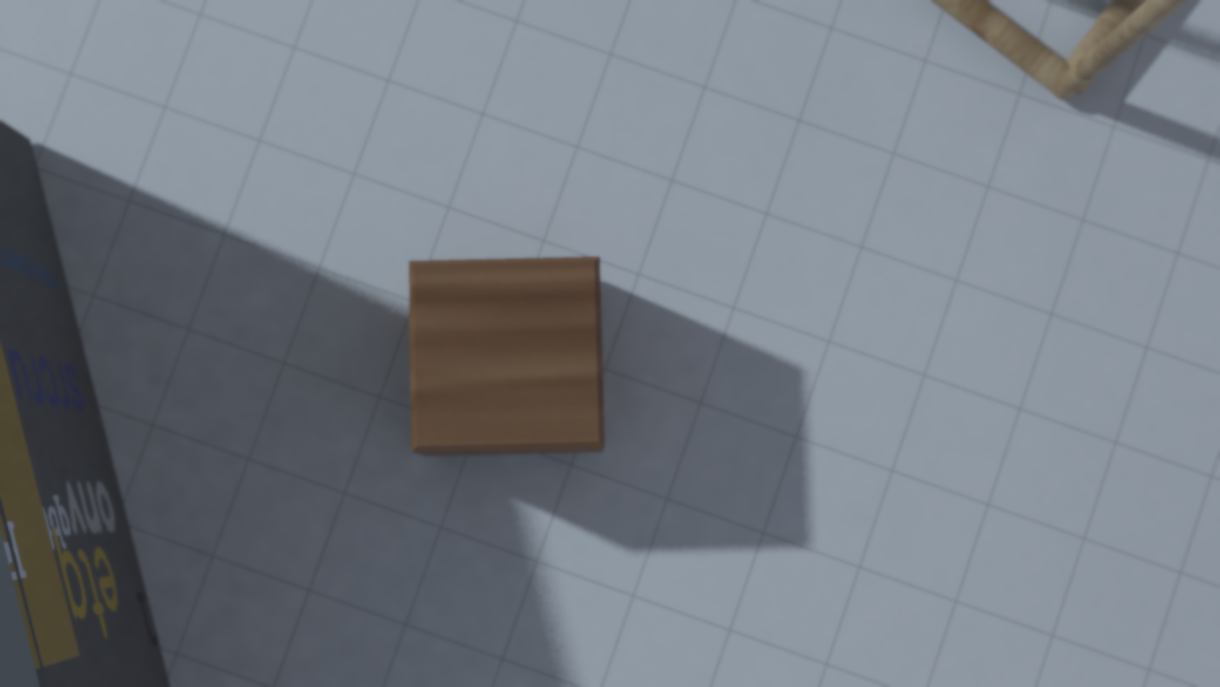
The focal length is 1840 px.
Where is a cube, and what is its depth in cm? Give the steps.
Location: (506, 356)
Endpoints: (503, 258), (508, 453)
Span in pixels = sqrt((508 - 503)^2 + (453 - 258)^2) = 195 px
Real span ≈ 2.9 cm
Depth = focal length * real span / span in pixels = 1840 * 2.9 / 195 = 27.4 cm
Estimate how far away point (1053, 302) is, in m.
0.30
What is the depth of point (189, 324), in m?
0.30
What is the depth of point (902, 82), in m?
0.30
